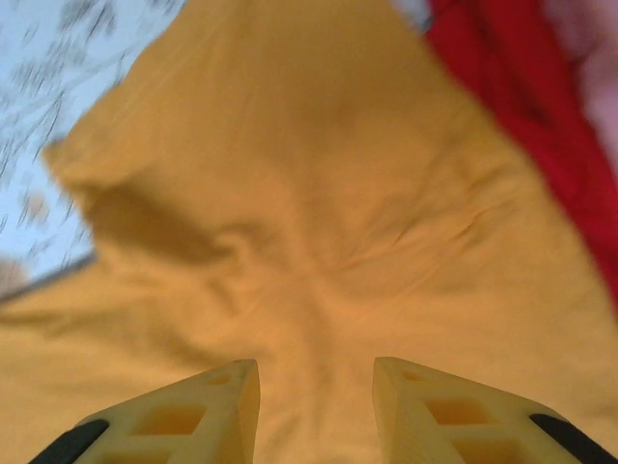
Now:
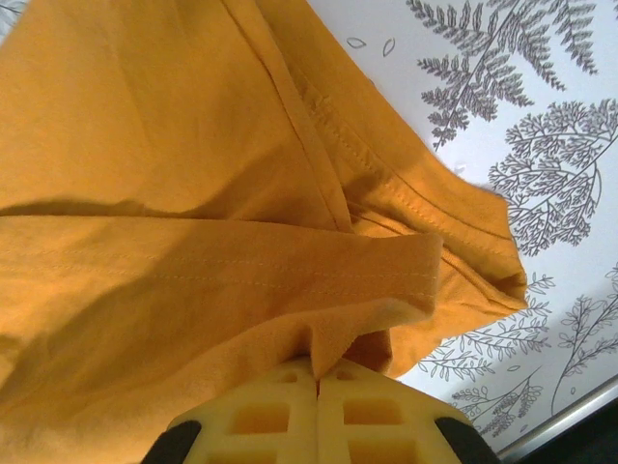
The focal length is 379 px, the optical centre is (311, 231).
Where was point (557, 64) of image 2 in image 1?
out of view
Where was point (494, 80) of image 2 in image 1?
out of view
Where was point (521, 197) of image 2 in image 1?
out of view
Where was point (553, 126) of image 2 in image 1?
out of view
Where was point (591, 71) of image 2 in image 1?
out of view
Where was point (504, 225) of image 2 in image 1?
out of view
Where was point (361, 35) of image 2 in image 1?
out of view
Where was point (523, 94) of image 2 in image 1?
out of view
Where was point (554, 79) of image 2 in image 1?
out of view
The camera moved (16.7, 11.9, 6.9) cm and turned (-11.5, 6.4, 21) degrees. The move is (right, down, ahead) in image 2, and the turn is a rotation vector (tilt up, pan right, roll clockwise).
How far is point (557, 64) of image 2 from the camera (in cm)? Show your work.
Same point in image 1: out of view, so can't triangulate
Depth ≈ 14.2 cm
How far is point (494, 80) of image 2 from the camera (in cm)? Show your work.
Same point in image 1: out of view, so can't triangulate
Depth ≈ 14.3 cm
